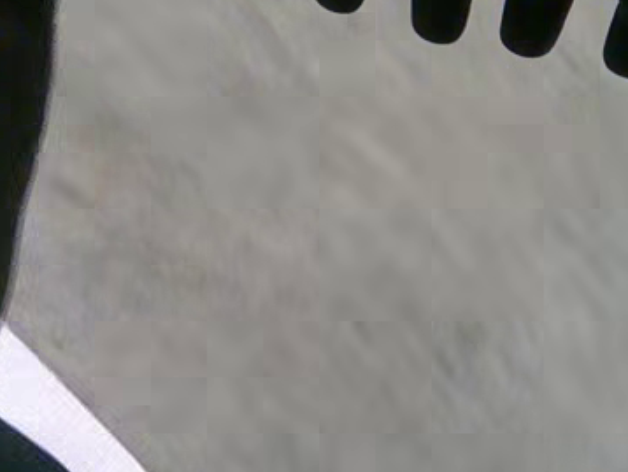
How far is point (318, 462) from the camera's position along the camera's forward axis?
56.3 centimetres

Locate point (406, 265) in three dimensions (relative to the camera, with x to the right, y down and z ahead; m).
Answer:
(0.073, 0.024, 0.548)

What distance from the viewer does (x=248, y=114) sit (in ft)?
1.74

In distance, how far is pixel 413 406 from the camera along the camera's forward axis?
561 mm

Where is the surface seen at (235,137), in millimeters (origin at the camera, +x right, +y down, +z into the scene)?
(-59, -74, 530)

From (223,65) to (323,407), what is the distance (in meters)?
0.28

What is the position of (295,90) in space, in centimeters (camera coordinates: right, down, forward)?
(-1.4, -10.9, 52.8)

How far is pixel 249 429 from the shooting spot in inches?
21.92

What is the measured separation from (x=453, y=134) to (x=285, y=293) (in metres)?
0.18

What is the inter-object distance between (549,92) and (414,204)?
5.26 inches

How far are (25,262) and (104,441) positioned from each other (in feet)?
0.50

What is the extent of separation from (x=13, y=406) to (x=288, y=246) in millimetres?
228

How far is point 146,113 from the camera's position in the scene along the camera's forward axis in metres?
0.53

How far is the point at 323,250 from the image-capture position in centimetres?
54.3

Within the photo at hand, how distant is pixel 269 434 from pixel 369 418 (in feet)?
0.27

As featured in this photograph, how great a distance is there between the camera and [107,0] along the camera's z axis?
51.5 cm

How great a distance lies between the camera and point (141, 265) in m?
0.54

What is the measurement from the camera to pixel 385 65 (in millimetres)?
530
